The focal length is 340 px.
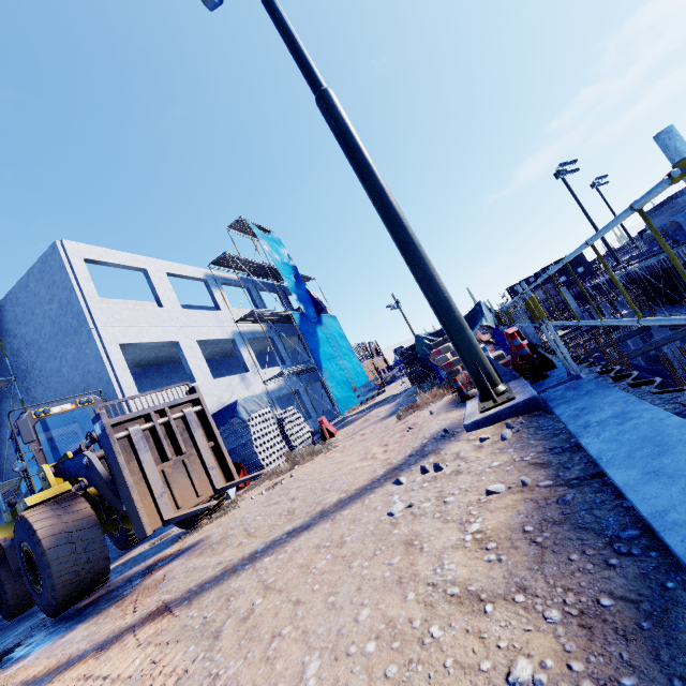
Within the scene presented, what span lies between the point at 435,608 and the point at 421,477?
2033 mm

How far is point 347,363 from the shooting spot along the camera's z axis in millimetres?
27828

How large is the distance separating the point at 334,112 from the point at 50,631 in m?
9.47

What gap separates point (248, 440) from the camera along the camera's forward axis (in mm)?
11094

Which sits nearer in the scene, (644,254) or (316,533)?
(316,533)

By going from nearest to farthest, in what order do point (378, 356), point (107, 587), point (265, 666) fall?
1. point (265, 666)
2. point (107, 587)
3. point (378, 356)

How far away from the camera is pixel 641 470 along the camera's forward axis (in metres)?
2.00

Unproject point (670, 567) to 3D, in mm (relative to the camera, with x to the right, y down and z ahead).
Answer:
(1320, 905, 1383)

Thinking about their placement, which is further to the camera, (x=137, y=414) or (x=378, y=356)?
(x=378, y=356)

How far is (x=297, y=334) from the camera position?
1059 inches

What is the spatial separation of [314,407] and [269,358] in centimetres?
810

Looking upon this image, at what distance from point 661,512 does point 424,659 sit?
4.26 ft

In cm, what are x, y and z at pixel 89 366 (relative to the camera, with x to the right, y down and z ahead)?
(-973, 88, 1316)

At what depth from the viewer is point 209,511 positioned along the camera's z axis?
8211 millimetres

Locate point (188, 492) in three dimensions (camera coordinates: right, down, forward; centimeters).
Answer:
(-284, 274, 629)

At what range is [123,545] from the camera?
33.5 ft

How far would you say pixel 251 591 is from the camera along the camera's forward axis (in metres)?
3.12

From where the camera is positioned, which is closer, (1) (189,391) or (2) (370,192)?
(2) (370,192)

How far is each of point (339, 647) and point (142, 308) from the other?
1655 centimetres

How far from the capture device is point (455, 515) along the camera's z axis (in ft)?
8.61

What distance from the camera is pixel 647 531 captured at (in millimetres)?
1613

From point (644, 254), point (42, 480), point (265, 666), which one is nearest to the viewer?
point (265, 666)

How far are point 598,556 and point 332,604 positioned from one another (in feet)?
5.29
